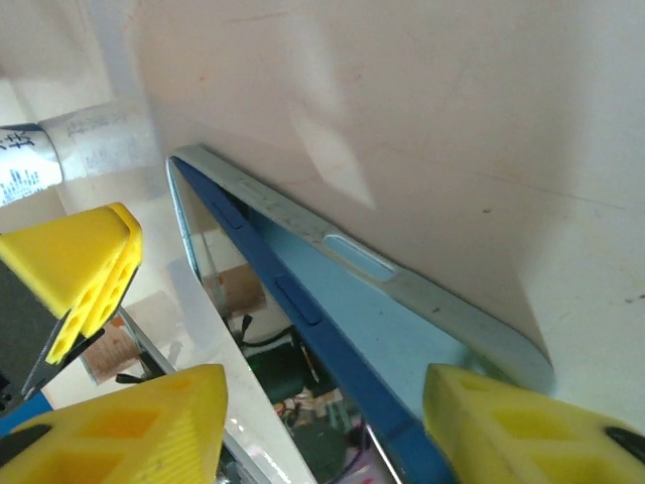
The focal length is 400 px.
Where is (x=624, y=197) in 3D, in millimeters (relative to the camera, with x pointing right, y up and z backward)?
(47, 7, -60)

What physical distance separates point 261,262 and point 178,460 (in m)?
0.051

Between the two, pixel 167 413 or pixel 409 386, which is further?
pixel 409 386

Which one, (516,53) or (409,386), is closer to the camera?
(516,53)

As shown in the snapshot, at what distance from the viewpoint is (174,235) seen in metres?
0.223

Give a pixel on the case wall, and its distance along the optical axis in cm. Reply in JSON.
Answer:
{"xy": [403, 333], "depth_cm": 9.9}

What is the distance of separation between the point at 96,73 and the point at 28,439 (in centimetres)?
21.0

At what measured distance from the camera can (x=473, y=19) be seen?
6.6 centimetres

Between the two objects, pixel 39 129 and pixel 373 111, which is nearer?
pixel 373 111

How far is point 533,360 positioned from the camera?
0.081 m

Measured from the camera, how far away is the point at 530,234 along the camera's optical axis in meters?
0.074

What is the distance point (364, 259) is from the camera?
0.106 m

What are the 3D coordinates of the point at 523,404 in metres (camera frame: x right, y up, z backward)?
(0.037, -0.030, -0.072)

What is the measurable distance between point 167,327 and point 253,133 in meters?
0.265

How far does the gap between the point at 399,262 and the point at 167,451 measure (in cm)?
6.6

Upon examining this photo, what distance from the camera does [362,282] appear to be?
0.339ft

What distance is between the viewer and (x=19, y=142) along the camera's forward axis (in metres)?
0.368

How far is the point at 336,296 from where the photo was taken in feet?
0.364
